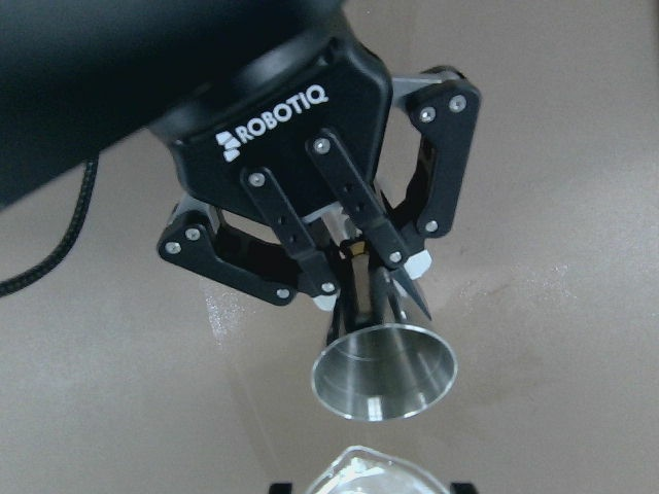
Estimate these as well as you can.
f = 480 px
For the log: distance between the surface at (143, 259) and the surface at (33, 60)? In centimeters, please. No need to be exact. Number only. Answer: 29
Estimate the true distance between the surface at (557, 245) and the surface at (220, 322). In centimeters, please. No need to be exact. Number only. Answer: 25
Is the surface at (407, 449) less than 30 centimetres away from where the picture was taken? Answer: Nope
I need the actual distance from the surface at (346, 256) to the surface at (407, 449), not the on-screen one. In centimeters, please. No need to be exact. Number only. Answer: 28
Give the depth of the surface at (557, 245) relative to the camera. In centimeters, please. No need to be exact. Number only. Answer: 34
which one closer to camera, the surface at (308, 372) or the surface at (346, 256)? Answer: surface at (346, 256)
